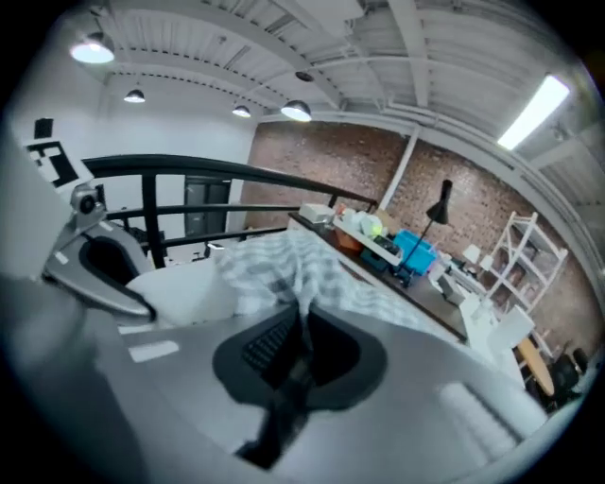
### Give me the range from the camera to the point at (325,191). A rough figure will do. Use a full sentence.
From where the picture was taken, the point at (325,191) is about 1.2 metres away.

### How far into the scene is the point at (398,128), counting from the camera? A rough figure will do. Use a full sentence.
Measured from the camera, the point at (398,128) is 2.0 metres away.

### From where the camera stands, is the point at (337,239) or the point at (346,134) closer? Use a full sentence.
Looking at the point at (337,239) and the point at (346,134), what sits nearer the lens is the point at (337,239).

